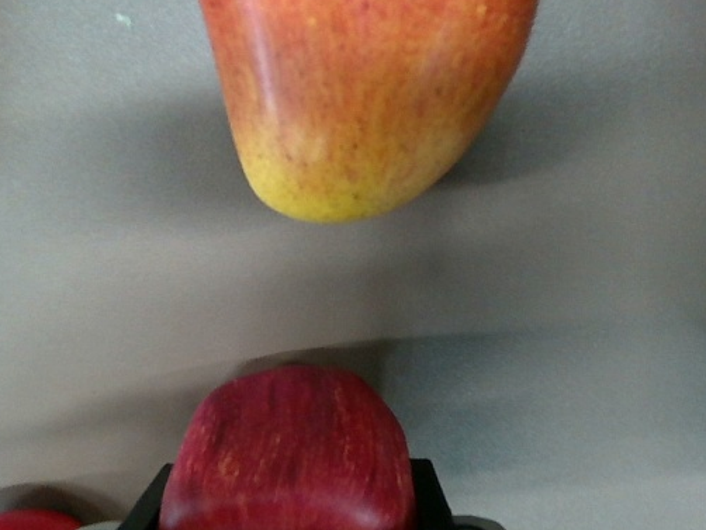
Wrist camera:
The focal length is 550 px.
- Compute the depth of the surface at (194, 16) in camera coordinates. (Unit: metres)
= 0.128
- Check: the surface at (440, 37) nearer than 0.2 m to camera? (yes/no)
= yes
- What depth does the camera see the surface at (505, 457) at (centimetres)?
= 18.2
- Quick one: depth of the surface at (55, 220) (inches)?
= 5.8
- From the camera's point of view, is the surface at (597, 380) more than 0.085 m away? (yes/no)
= yes
